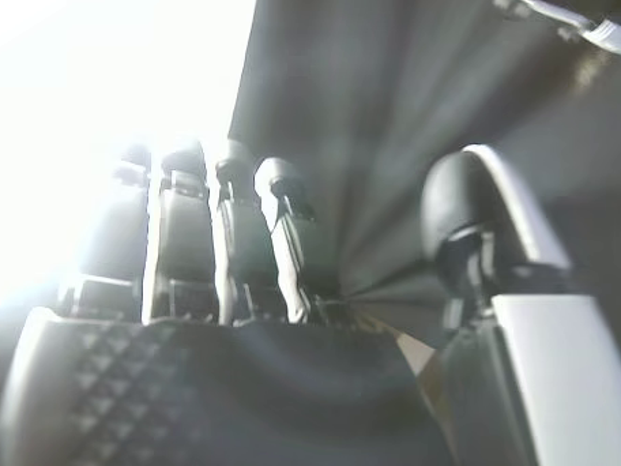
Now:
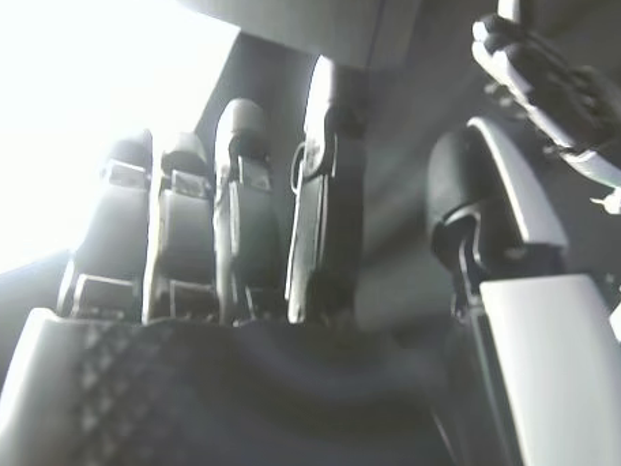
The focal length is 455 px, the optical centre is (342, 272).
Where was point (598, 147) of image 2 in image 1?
[617, 16]
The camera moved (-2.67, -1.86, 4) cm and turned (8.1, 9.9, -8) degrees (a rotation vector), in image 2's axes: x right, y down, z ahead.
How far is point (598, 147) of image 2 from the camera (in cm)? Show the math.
Same point in image 1: (617, 16)
Lens distortion: too large to triangulate
Estimated depth ~ 28.7 cm
